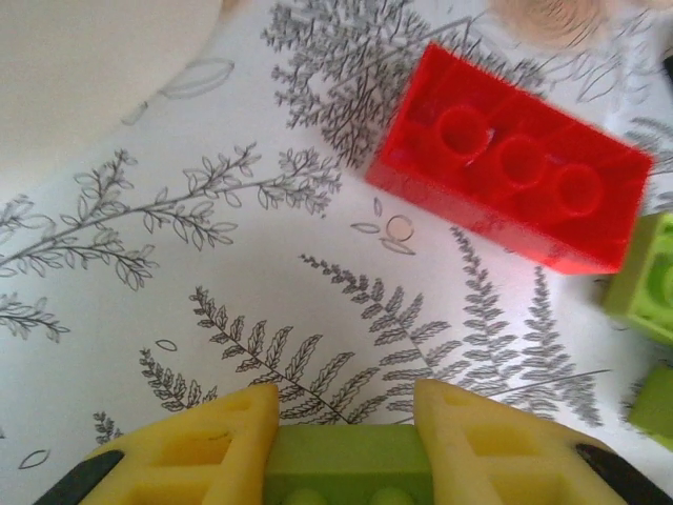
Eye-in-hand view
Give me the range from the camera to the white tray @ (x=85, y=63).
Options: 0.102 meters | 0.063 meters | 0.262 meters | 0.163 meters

0.102 meters

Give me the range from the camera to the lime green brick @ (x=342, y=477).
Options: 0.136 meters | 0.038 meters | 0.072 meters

0.072 meters

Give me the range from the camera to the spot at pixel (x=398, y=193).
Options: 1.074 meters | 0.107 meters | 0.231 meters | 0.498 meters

0.107 meters

